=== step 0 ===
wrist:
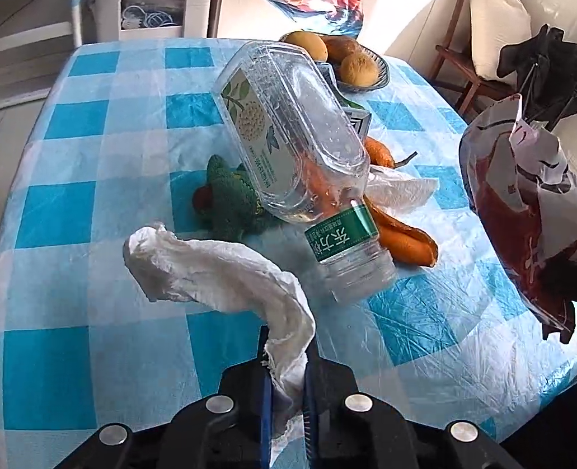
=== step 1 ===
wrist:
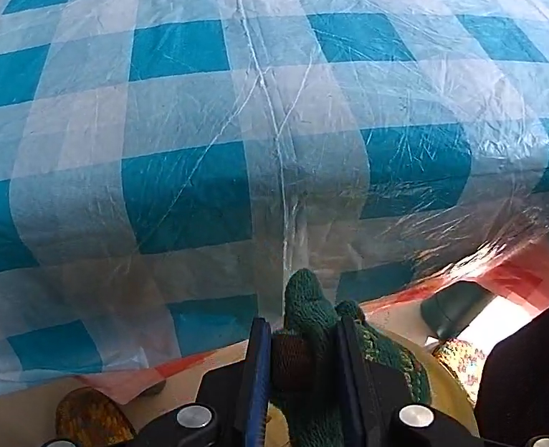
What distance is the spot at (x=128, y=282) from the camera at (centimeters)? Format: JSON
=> {"value_cm": 22.3}
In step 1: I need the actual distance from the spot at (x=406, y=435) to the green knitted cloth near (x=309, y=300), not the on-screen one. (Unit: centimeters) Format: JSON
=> {"value_cm": 6.8}
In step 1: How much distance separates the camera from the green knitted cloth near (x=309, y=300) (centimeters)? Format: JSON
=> {"value_cm": 13.6}
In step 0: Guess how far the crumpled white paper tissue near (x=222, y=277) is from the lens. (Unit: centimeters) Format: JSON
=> {"value_cm": 10.5}
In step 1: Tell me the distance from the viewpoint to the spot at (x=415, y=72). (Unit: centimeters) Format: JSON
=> {"value_cm": 23.3}
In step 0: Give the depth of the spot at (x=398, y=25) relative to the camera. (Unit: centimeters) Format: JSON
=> {"value_cm": 110.4}
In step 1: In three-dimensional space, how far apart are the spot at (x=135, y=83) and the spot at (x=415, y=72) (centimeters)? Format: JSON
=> {"value_cm": 15.5}
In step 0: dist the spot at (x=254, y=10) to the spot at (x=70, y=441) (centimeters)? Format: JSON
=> {"value_cm": 114.3}
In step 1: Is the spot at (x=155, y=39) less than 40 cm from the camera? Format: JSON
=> {"value": true}
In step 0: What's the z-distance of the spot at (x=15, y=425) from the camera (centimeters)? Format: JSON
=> {"value_cm": 11.2}
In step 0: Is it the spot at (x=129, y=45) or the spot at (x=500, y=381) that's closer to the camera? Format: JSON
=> {"value": "spot at (x=500, y=381)"}
